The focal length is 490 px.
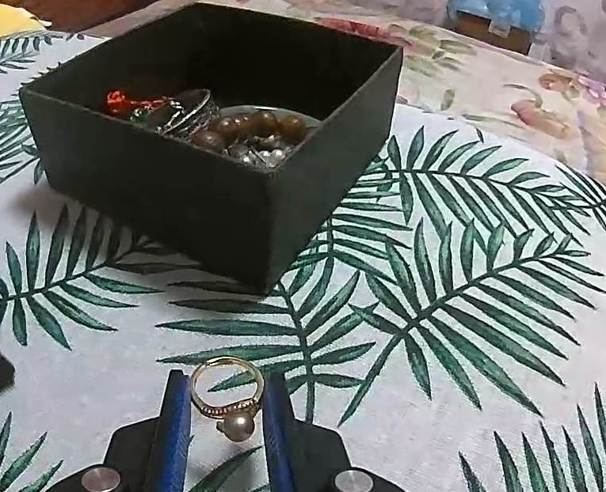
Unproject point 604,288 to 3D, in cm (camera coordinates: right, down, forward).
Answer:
(14.3, 1.8, 19.7)

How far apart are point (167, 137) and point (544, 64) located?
128.3cm

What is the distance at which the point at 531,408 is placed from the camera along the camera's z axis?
0.154 meters

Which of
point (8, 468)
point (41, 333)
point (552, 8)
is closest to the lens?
point (8, 468)

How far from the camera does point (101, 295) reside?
6.84 inches

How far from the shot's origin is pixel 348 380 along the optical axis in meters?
0.158

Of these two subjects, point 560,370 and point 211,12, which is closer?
point 560,370

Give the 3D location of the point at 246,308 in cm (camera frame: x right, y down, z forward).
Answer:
(-2.0, 2.3, 17.6)

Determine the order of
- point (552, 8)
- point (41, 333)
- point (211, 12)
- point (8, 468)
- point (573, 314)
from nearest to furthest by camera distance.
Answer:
point (8, 468), point (41, 333), point (573, 314), point (211, 12), point (552, 8)

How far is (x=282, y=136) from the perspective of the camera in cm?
22.8

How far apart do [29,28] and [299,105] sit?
602 mm

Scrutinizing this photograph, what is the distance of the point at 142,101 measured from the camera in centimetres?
24.4

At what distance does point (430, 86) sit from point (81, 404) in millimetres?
983

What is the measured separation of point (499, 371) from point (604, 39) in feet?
6.619

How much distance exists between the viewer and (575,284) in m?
0.195

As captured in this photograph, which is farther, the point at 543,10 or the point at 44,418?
the point at 543,10

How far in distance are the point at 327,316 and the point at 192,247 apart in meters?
0.058

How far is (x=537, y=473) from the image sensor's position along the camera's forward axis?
0.448ft

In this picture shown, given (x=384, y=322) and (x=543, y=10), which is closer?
(x=384, y=322)

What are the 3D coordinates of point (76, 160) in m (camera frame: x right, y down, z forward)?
(-0.093, -0.037, 0.185)

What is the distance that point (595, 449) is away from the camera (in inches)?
5.60

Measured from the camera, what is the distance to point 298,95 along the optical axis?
10.05 inches

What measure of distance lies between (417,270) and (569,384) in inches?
3.07
